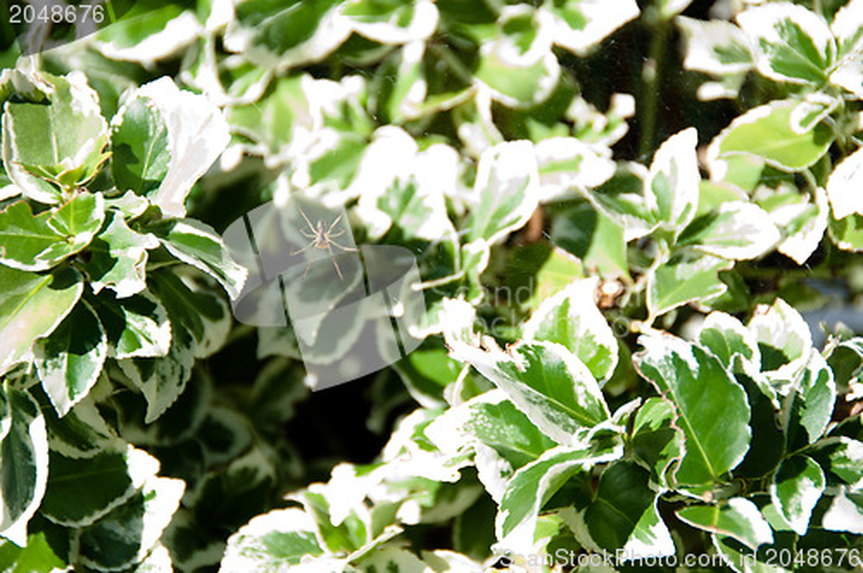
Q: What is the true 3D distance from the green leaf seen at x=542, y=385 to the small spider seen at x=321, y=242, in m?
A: 0.090 m.
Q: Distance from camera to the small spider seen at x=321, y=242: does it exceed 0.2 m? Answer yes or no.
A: Yes.
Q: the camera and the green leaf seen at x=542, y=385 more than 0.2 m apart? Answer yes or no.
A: Yes.
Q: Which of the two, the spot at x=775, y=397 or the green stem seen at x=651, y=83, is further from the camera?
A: The green stem seen at x=651, y=83.
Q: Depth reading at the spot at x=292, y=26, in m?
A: 0.399 m.
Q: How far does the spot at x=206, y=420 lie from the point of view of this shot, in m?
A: 0.431 m.
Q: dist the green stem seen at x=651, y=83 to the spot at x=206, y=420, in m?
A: 0.176 m.
